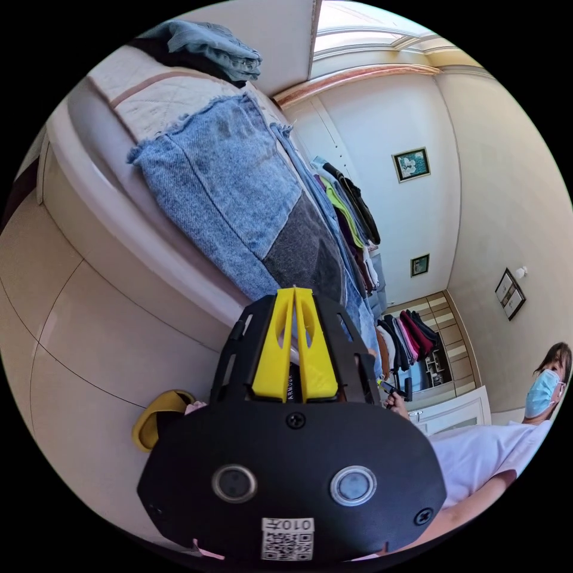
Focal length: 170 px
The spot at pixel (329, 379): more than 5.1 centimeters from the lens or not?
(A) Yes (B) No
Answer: (A)
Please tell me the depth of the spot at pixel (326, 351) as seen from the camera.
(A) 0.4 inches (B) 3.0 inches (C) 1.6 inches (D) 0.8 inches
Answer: (B)
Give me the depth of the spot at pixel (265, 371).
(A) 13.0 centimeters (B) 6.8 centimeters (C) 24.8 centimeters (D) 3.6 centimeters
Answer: (B)
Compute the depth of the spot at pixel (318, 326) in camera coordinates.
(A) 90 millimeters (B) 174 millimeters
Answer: (A)
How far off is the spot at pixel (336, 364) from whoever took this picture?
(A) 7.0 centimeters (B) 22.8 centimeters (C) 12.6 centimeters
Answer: (A)
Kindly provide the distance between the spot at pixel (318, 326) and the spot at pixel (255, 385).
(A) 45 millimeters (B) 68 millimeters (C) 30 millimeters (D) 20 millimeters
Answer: (A)
